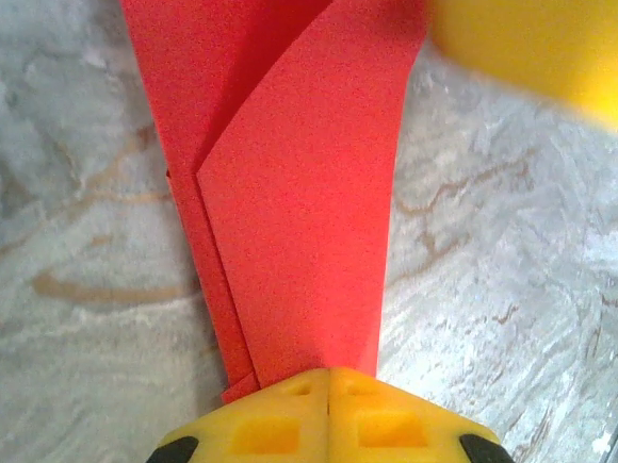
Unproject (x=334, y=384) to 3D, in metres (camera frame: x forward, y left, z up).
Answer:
(0.080, -0.005, -0.030)

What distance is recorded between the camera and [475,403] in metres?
0.136

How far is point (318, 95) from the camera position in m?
0.079

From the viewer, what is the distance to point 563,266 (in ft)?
0.536

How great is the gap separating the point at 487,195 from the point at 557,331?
8.4 centimetres

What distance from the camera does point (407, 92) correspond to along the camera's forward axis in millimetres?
99

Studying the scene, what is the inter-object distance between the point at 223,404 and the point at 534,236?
4.75 inches

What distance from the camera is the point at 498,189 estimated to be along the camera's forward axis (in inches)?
5.05

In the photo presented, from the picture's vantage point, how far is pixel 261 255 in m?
0.076

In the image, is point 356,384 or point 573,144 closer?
point 356,384

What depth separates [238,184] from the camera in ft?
0.235

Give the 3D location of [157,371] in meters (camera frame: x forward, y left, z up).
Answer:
(0.072, 0.026, -0.024)

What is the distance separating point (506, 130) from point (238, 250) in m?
0.097

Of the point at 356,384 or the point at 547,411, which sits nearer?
the point at 356,384

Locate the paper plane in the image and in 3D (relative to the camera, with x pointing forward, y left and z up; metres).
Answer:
[304,193], at (0.080, 0.001, 0.007)

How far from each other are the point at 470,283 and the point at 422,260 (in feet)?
0.083

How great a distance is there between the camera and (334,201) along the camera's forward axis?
8.4cm

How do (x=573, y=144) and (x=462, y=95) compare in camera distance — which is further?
(x=573, y=144)
